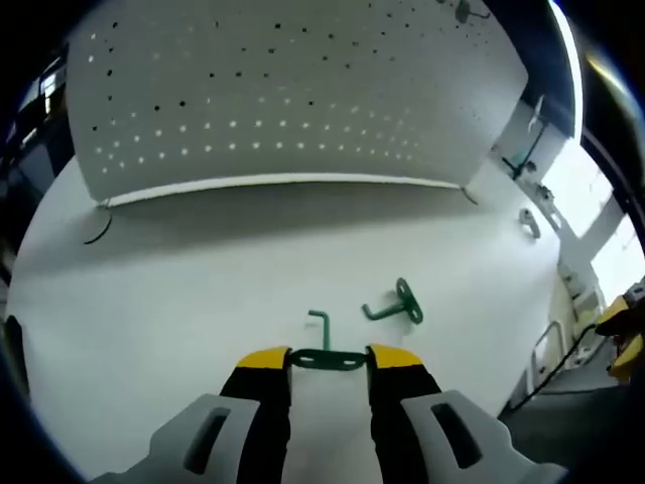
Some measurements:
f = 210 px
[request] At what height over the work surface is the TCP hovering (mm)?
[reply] roughly 27 mm
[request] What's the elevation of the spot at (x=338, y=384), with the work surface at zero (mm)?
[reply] roughly 0 mm
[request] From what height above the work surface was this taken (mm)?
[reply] roughly 151 mm
